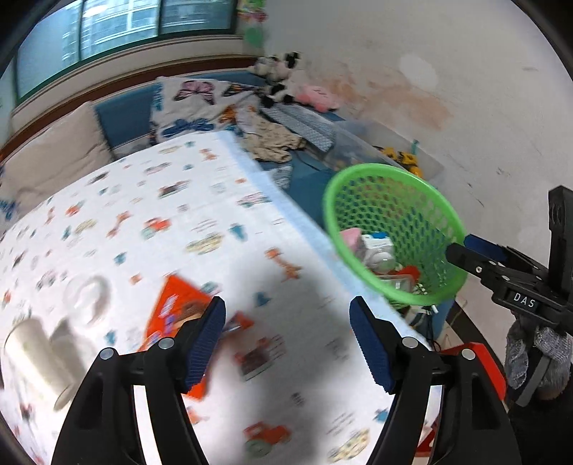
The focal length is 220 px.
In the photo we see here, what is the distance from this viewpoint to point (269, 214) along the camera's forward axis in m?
0.31

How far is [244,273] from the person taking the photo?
248 mm

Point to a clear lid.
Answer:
(89,297)

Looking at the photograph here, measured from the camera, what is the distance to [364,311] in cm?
9.6

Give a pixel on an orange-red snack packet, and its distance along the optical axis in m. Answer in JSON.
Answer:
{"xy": [178, 304], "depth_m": 0.193}

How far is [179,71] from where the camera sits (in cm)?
92.9

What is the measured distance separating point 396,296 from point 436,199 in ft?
0.80

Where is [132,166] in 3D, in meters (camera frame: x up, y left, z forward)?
(0.160, 0.316, 0.355)

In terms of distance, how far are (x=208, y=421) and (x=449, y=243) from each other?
0.45m

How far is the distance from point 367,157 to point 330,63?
687 millimetres

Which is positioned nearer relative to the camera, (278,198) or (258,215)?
(258,215)

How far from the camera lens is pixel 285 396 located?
0.559ft

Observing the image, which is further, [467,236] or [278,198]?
[278,198]

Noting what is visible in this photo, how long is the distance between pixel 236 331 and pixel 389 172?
374 mm

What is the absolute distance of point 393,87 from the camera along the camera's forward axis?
0.71 m

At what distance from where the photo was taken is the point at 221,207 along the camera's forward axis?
30.8cm

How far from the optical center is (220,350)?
19.0 centimetres

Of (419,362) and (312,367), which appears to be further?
(312,367)

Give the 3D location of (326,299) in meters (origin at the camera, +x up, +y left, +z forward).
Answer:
(-0.063, -0.045, 0.241)
